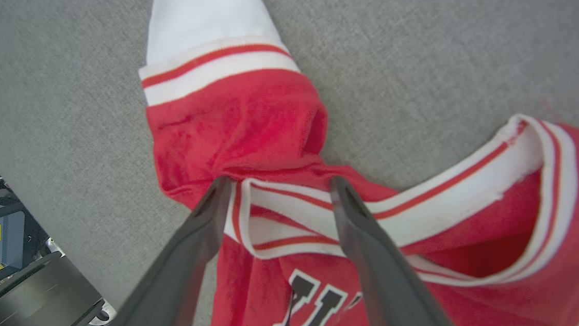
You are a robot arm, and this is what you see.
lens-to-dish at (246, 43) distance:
Dish not found.
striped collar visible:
Yep.
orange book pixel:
No orange book in this image.
